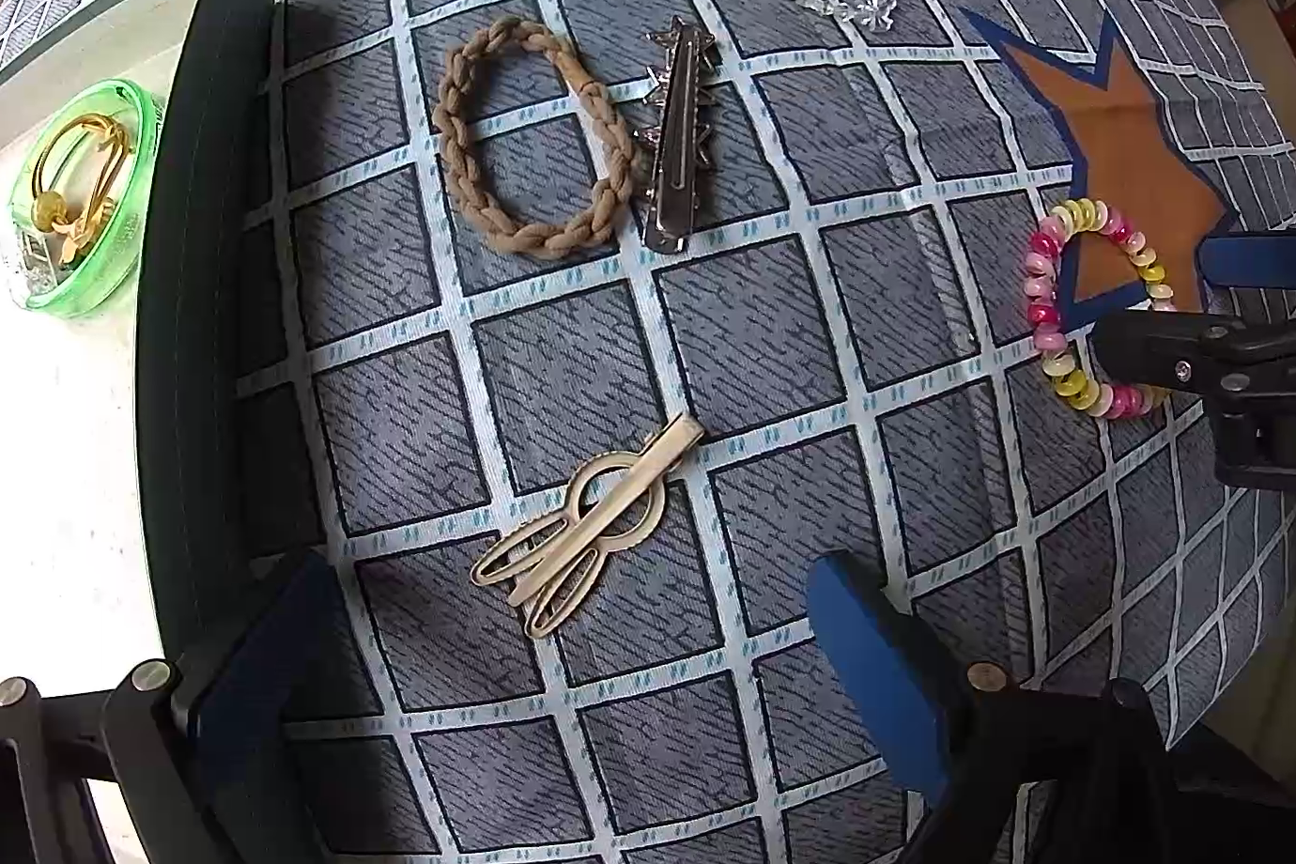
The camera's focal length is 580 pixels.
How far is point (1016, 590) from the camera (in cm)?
10.6
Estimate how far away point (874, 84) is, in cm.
12.1
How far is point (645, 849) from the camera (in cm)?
10.7
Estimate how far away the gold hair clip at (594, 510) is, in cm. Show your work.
True size ≈ 1.8 cm
Opposite edges: (568, 485), (630, 546)
Size in the image = sqrt((630 - 568)^2 + (546 - 485)^2) = 87 px
Distance = focal length * true size / size in the image = 580 * 1.8 / 87 = 12.0 cm
